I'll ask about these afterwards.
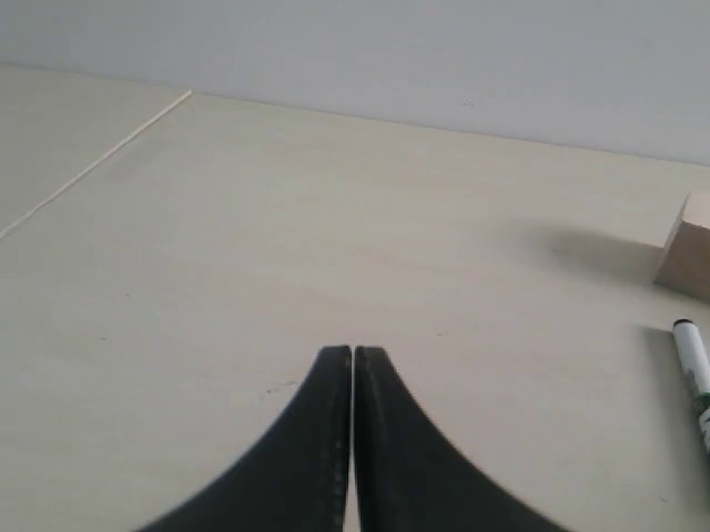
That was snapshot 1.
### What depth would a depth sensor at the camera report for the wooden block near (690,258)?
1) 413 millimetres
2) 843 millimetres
1

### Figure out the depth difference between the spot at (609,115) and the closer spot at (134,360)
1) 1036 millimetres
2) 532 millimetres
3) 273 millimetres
3

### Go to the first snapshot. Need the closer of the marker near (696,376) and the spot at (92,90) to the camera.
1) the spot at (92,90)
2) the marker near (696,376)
2

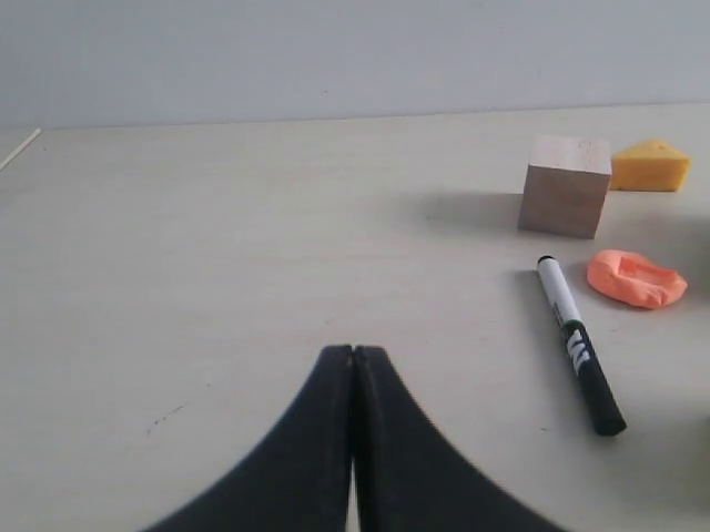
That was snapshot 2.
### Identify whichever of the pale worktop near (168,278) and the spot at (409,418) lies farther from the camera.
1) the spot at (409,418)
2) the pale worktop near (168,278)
2

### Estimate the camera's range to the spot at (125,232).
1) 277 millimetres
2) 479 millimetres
2

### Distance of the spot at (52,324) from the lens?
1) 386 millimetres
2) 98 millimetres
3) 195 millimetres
1

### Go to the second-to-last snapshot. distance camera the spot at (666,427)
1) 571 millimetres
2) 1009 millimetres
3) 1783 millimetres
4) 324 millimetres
4

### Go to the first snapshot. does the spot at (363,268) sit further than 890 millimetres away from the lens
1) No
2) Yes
1

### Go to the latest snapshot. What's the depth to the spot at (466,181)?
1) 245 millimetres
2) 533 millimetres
2

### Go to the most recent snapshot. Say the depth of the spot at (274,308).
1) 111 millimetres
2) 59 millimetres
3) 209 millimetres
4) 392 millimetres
4

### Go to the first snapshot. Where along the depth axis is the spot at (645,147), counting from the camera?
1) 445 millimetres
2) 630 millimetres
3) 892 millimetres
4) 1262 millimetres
2

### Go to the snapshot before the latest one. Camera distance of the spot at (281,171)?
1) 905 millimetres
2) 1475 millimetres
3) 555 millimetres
3

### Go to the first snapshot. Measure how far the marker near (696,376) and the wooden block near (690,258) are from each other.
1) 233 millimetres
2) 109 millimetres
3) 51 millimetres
2

